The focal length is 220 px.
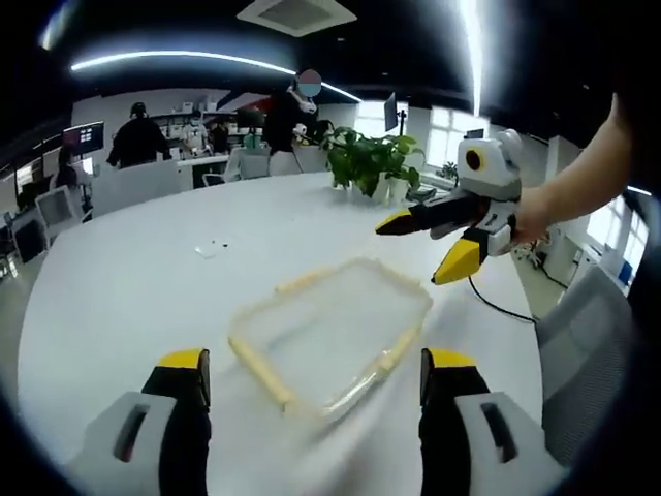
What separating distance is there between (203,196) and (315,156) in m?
0.90

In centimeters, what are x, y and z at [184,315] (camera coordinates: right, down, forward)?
(-17.5, 8.3, 22.2)

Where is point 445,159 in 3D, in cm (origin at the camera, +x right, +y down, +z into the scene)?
(308.3, -228.7, 465.4)

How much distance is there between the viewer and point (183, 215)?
52.6 cm

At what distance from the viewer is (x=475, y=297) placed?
0.31 m

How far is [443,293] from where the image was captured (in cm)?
31.7

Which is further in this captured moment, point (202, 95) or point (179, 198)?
point (202, 95)

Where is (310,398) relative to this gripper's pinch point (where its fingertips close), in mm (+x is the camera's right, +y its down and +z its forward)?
(-11, 81, 35)

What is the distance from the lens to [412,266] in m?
0.39

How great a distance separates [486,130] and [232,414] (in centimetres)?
655.4

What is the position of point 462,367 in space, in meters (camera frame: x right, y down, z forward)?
(0.063, 0.055, 0.075)

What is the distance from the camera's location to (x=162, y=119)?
11.025 feet

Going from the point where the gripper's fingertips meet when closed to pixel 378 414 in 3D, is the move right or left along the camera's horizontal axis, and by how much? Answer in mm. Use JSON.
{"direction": "right", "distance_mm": 49}

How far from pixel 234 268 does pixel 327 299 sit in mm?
159

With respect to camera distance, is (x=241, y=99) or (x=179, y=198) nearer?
(x=179, y=198)

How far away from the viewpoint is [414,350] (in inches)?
8.41

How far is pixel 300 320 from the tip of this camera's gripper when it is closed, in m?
0.13

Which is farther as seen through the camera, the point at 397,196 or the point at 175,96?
the point at 175,96

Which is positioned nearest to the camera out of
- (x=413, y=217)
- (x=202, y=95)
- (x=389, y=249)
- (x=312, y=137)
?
(x=413, y=217)

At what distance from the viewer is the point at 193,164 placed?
2347 millimetres

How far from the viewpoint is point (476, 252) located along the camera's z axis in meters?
0.15

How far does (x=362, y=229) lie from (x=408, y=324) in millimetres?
313

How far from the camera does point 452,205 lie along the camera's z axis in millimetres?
237

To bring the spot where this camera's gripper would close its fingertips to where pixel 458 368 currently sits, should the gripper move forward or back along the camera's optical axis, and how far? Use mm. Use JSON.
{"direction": "back", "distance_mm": 49}

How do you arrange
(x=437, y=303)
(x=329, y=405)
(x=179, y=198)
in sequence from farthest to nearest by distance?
1. (x=179, y=198)
2. (x=437, y=303)
3. (x=329, y=405)

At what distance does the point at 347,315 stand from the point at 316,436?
0.16m

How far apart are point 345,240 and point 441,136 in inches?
229.48
